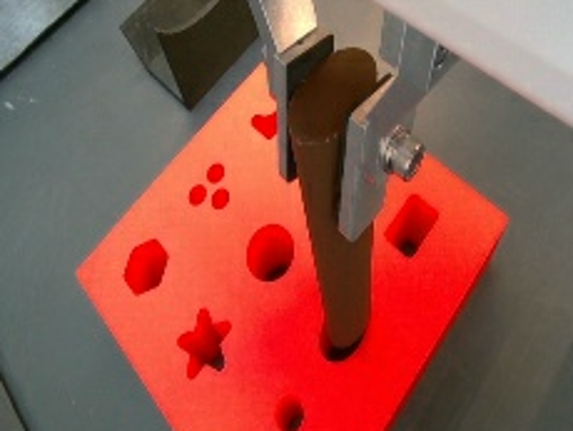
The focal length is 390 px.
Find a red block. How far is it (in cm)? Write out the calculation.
Pixel: (232, 359)
Edge pixels: (118, 224), (402, 399)
Span in the image = sqrt((402 - 118)^2 + (399 - 224)^2) = 334 px
True span ≈ 23.4 cm
Depth = focal length * true span / span in the image = 390 * 23.4 / 334 = 27.3 cm
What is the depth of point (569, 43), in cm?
5.7
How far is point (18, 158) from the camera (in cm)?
41.9
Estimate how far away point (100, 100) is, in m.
0.43
